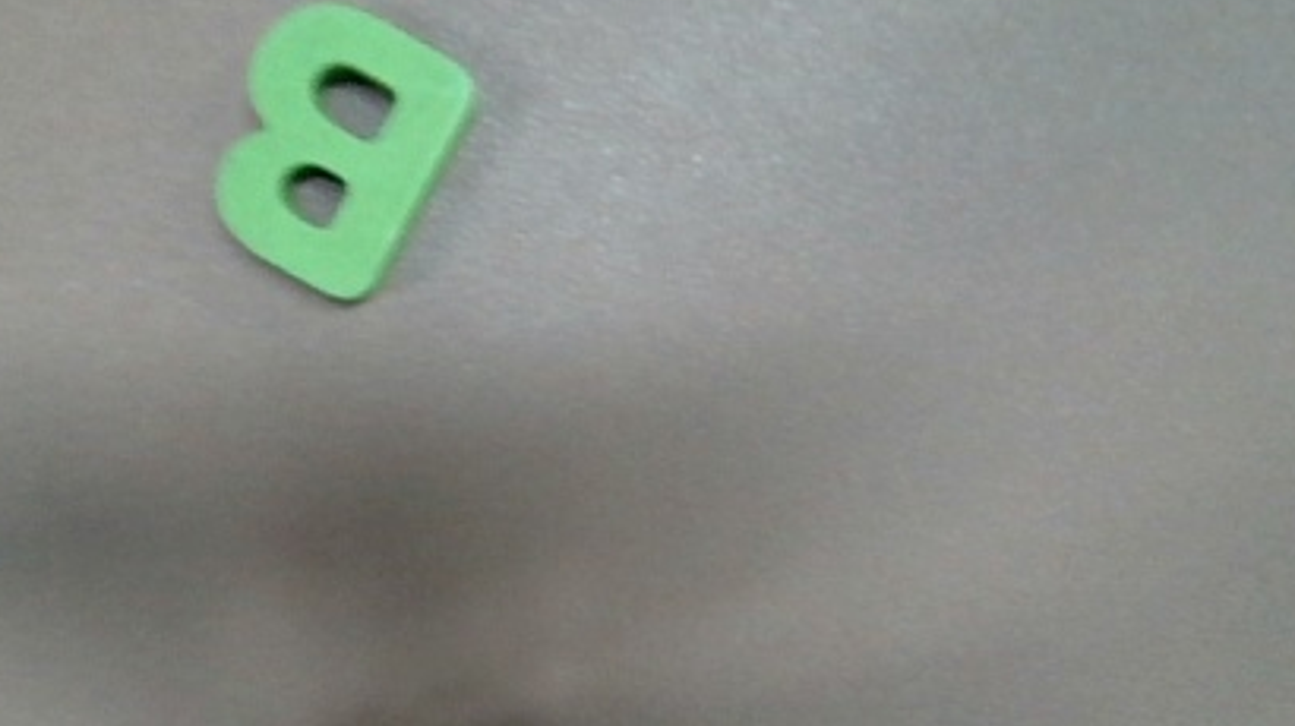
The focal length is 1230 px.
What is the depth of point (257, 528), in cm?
15.3
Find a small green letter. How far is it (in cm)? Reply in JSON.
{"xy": [323, 45], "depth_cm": 13.9}
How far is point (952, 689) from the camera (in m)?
0.157
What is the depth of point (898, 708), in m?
0.158
